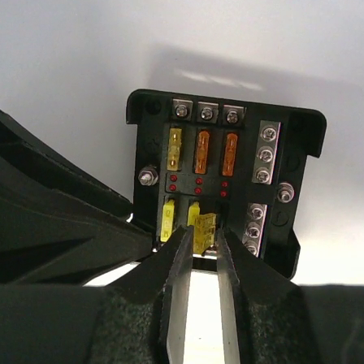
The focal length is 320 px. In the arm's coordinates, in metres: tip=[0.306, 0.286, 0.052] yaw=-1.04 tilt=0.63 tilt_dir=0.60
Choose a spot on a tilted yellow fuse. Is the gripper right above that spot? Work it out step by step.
Tilted yellow fuse: at (205, 228)
Where the gripper would land: (199, 228)
Error right in the picture ≈ 0.004 m
Error up in the picture ≈ 0.000 m
Picture right, in the arm's axes = (cos(yaw), sin(yaw)) = (cos(-1.04), sin(-1.04)) = (0.506, -0.862)
Picture up, in the arm's axes = (-sin(yaw), cos(yaw)) = (0.862, 0.506)
Move = error right × picture right + error up × picture up = 0.004 × (0.506, -0.862) + 0.000 × (0.862, 0.506) = (0.002, -0.003) m
New position = tip + move = (0.306, 0.286) + (0.002, -0.003) = (0.308, 0.283) m
Length of the move = √(0.002² + (-0.003)²) = 0.004 m
Lined up (within 0.02 m)? 0.004 < 0.02, so yes
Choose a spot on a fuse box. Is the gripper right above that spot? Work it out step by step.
Fuse box: at (224, 171)
Where the gripper would land: (199, 228)
Error right in the picture ≈ 0.012 m
Error up in the picture ≈ 0.029 m
Picture right, in the arm's axes = (cos(yaw), sin(yaw)) = (cos(-1.04), sin(-1.04)) = (0.506, -0.862)
Picture up, in the arm's axes = (-sin(yaw), cos(yaw)) = (0.862, 0.506)
Move = error right × picture right + error up × picture up = 0.012 × (0.506, -0.862) + 0.029 × (0.862, 0.506) = (0.031, 0.004) m
New position = tip + move = (0.306, 0.286) + (0.031, 0.004) = (0.337, 0.290) m
Length of the move = √(0.031² + 0.004²) = 0.031 m
Lined up (within 0.02 m)? 0.031 ≥ 0.02, so no
